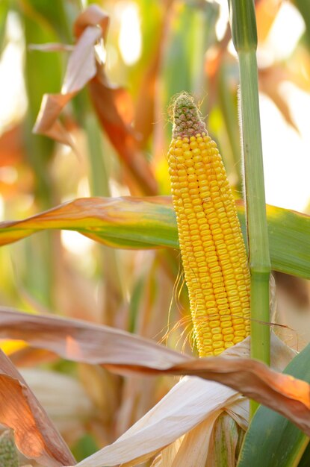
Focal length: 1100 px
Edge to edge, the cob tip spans 1.9 cm.
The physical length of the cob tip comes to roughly 3.1 cm.
